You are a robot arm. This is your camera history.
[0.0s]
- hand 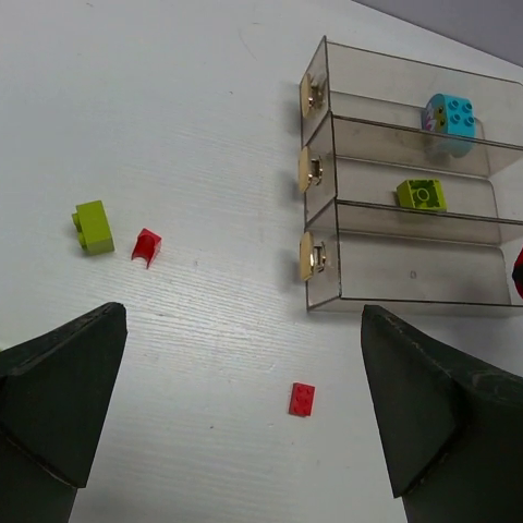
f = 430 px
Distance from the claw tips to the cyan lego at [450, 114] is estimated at 15.0 in.
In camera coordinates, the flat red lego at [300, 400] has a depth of 13.6 in.
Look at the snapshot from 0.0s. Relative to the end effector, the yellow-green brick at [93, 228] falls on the left.
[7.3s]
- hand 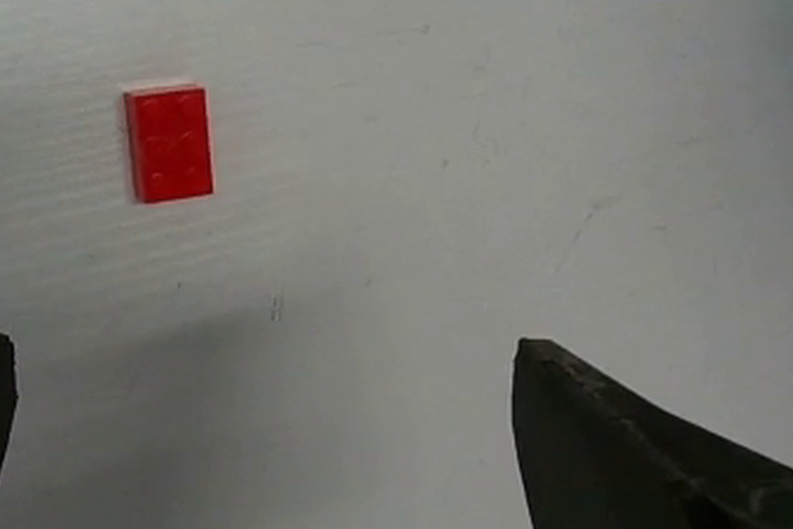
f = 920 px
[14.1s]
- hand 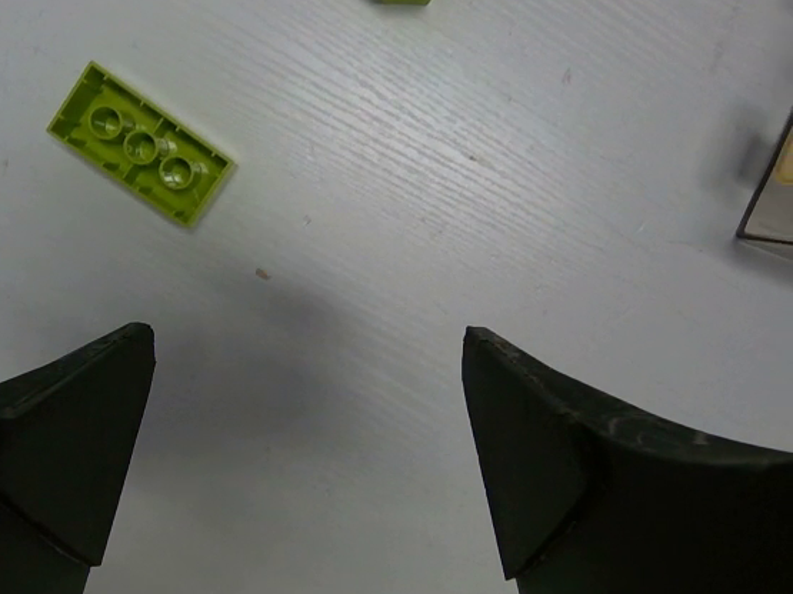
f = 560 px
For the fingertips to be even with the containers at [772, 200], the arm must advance 3.7 in.
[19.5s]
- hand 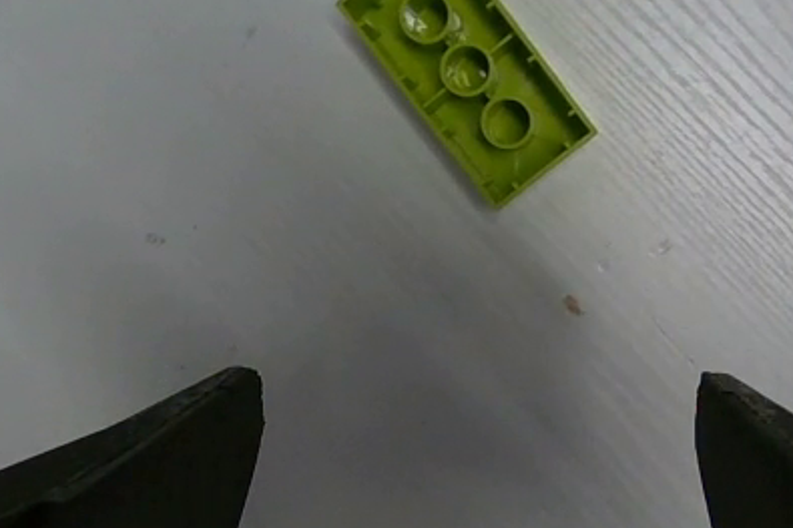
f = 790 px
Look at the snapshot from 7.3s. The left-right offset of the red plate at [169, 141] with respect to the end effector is 0.9 in left.
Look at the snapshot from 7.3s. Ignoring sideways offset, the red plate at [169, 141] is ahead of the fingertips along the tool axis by 2.5 in.
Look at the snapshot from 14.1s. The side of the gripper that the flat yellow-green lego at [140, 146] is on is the left.
